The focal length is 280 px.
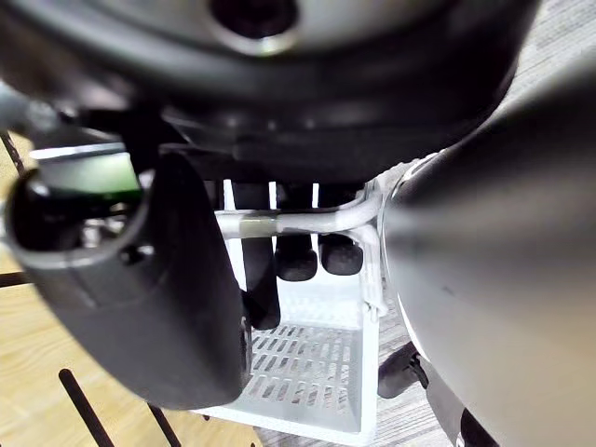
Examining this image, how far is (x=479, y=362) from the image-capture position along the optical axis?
0.224 ft

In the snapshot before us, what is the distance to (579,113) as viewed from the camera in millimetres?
46

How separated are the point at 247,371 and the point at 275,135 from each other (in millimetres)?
99

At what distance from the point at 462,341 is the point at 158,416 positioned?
1.648ft

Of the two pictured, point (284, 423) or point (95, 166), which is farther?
point (284, 423)

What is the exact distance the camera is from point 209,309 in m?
0.076

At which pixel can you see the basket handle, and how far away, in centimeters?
(312, 223), 9.8 centimeters

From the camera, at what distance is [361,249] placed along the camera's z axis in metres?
0.120

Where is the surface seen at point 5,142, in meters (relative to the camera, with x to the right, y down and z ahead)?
(-0.445, -0.127, 0.409)

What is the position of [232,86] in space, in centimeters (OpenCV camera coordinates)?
(-1.2, -2.4, 4.7)

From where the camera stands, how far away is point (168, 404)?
3.79 inches

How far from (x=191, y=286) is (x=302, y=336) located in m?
0.328

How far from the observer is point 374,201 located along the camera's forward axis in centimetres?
9.9

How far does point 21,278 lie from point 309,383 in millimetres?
376

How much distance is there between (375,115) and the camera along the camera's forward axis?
0.175 ft

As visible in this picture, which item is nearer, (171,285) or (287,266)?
(171,285)

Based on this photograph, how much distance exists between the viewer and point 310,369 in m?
0.317

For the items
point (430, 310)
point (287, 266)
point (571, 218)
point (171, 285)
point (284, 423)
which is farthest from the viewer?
point (284, 423)
